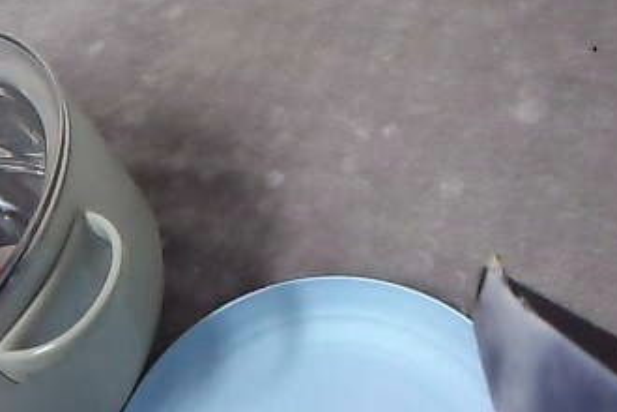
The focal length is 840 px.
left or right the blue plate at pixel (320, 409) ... Right.
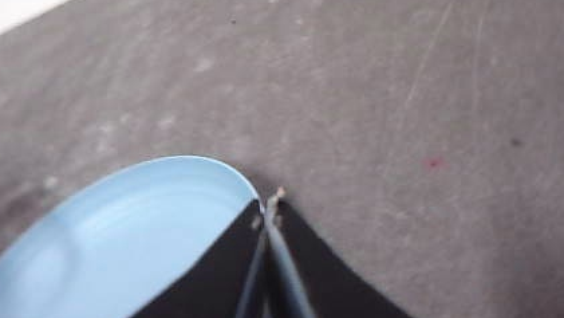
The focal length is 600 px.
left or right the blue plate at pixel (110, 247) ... Left.
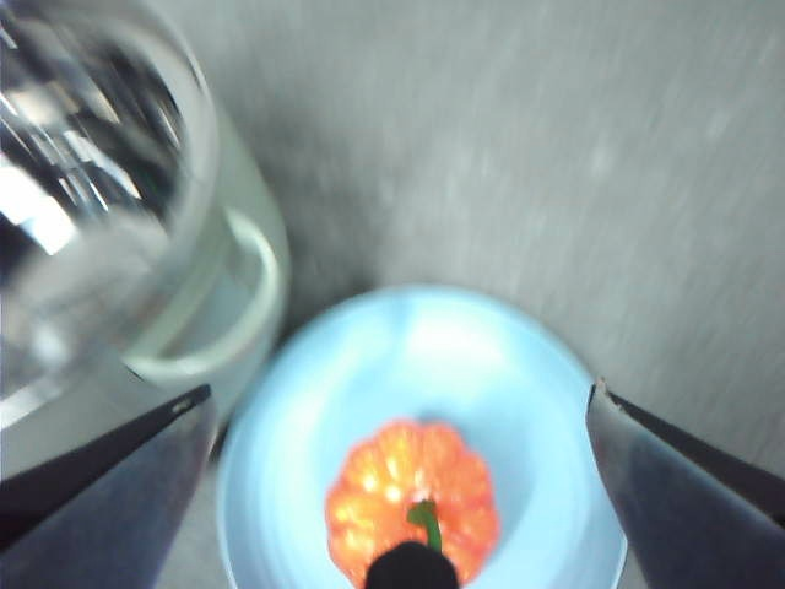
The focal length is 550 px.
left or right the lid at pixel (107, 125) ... Left.
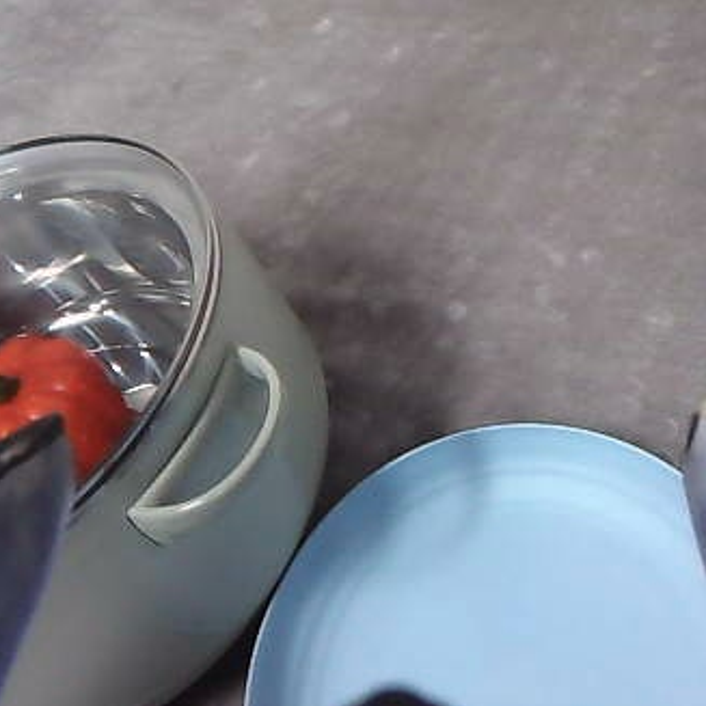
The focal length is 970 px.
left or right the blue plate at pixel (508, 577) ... Right.
